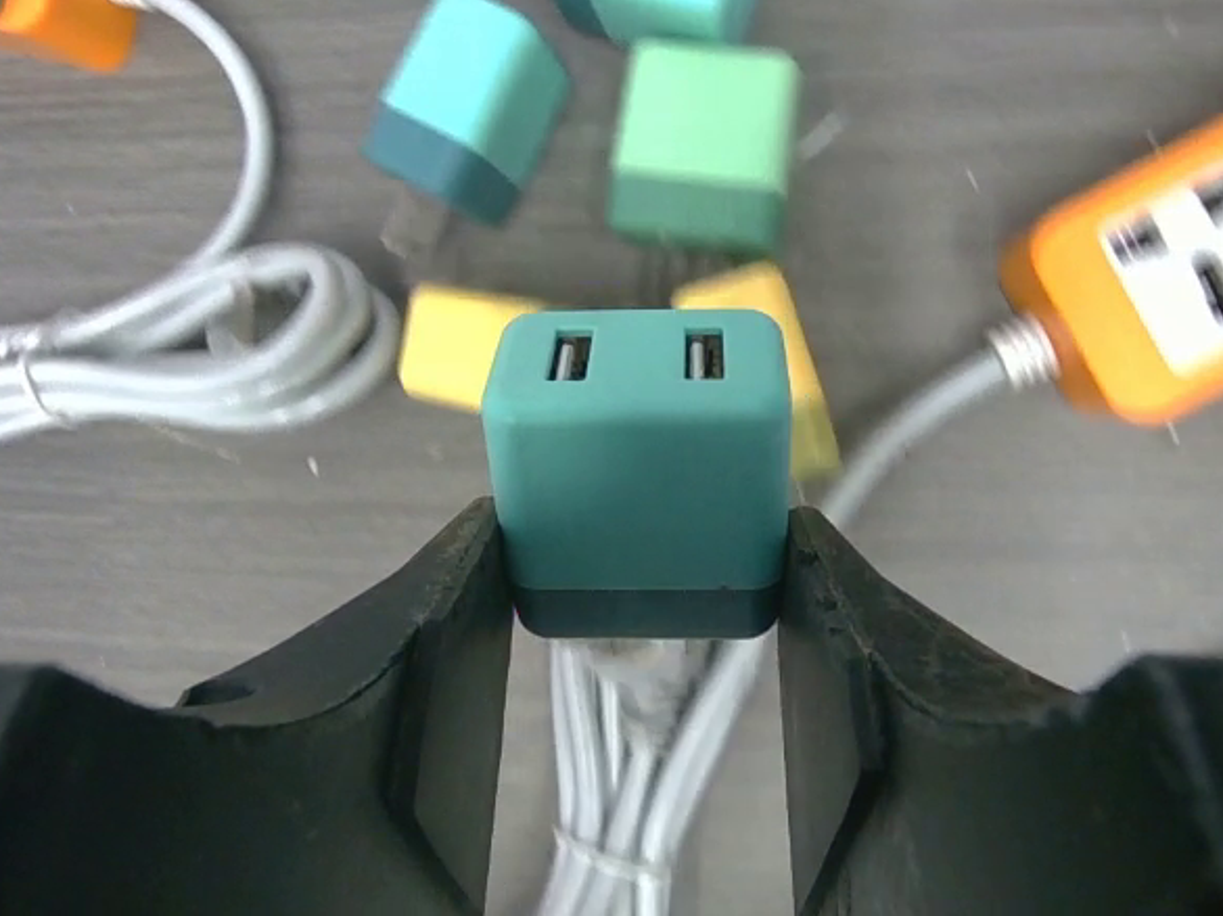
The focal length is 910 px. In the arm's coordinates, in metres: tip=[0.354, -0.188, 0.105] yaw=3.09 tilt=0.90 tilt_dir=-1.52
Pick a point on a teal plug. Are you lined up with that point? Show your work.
Teal plug: at (638, 394)
Going straight down, the gripper lands at: (638, 528)
Error right in the image ≈ 0.005 m
Error up in the image ≈ 0.020 m
Image right, in the arm's axes = (cos(yaw), sin(yaw)) = (cos(3.09), sin(3.09)) = (-0.999, 0.052)
Image up, in the arm's axes = (-sin(yaw), cos(yaw)) = (-0.052, -0.999)
Move = error right × image right + error up × image up = 0.005 × (-0.999, 0.052) + 0.020 × (-0.052, -0.999) = (-0.006, -0.020) m
Target = tip + move = (0.354, -0.188) + (-0.006, -0.020) = (0.348, -0.208) m
Distance to move = √((-0.006)² + (-0.020)²) = 0.021 m
Lined up (within 0.02 m)? 0.021 ≥ 0.02, so no
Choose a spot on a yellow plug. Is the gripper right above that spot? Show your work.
Yellow plug: at (460, 318)
Going straight down, the gripper lands at: (638, 528)
Error right in the image ≈ -0.047 m
Error up in the image ≈ 0.043 m
Image right, in the arm's axes = (cos(yaw), sin(yaw)) = (cos(3.09), sin(3.09)) = (-0.999, 0.052)
Image up, in the arm's axes = (-sin(yaw), cos(yaw)) = (-0.052, -0.999)
Move = error right × image right + error up × image up = -0.047 × (-0.999, 0.052) + 0.043 × (-0.052, -0.999) = (0.045, -0.045) m
Target = tip + move = (0.354, -0.188) + (0.045, -0.045) = (0.399, -0.233) m
Distance to move = √(0.045² + (-0.045)²) = 0.064 m
Lined up (within 0.02 m)? 0.064 ≥ 0.02, so no
